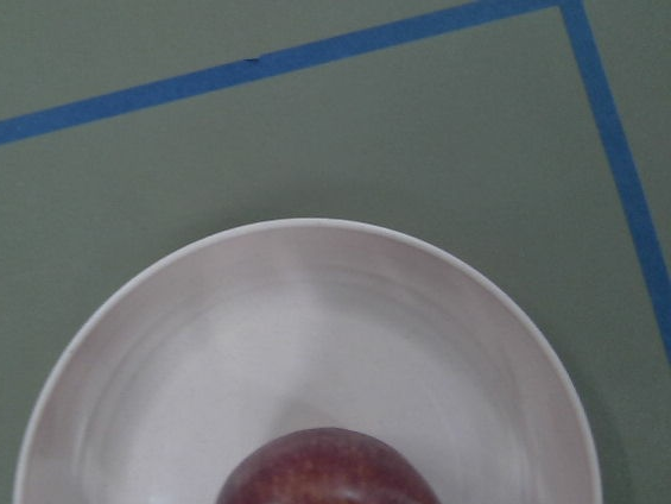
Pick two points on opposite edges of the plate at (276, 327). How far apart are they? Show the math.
Real span ≈ 18.9 cm
Edge pixels: (40, 394), (575, 394)
Apparent span = 575 - 40 = 535 px
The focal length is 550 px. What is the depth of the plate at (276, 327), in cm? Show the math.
Depth = focal length · real span / apparent span = 550 · 18.9 / 535 = 19.4 cm
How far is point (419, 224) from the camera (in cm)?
22.1
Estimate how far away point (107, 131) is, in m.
0.226
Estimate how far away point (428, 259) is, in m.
0.198
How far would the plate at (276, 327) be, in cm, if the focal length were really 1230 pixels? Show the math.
Depth = focal length · real span / apparent span = 1230 · 18.9 / 535 = 43.5 cm
